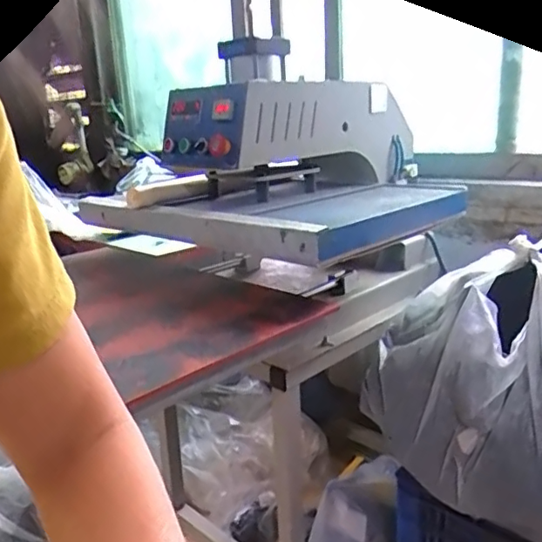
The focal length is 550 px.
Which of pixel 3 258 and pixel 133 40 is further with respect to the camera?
pixel 133 40

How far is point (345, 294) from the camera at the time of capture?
48.53 inches

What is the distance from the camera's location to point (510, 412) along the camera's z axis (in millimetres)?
828

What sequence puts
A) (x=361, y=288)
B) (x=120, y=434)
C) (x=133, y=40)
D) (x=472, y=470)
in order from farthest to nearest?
1. (x=133, y=40)
2. (x=361, y=288)
3. (x=472, y=470)
4. (x=120, y=434)

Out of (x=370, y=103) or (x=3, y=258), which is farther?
(x=370, y=103)

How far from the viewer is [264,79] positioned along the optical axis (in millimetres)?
1027

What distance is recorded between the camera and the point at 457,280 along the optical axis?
3.572ft

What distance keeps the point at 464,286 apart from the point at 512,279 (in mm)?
88

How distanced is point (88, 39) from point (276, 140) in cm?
187.1

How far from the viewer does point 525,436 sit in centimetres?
80.4

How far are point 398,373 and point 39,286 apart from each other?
2.919 ft

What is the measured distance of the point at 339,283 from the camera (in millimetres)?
1220

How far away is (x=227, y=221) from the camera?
0.940m

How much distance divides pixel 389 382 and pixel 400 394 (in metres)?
0.039

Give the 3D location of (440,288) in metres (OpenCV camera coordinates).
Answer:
(0.351, 0.037, 1.136)

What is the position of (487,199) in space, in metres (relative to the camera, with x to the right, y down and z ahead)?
(0.613, -0.204, 1.554)

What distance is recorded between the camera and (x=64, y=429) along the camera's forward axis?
299 millimetres

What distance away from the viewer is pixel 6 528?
136.0cm

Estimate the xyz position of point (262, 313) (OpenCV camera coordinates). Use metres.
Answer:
(-0.013, 0.069, 0.891)

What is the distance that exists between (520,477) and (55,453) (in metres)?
0.729

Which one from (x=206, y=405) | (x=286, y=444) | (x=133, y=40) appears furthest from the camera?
(x=133, y=40)

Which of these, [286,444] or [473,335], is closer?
[473,335]

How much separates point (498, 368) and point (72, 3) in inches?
98.14
